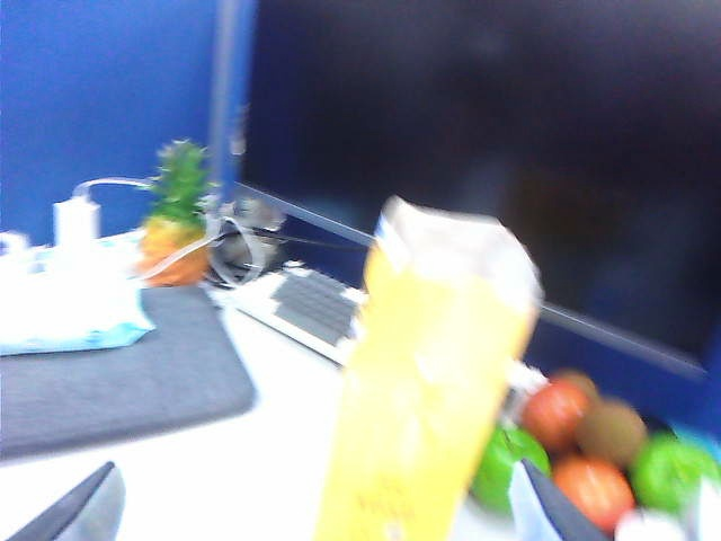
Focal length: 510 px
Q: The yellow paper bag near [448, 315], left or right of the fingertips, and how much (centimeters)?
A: right: 5.5 centimeters
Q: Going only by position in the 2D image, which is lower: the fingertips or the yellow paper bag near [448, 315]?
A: the fingertips
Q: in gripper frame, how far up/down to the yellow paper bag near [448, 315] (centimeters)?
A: down: 10.4 centimeters
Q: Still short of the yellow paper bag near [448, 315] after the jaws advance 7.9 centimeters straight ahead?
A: yep
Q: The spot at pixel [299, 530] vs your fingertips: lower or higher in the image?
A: lower
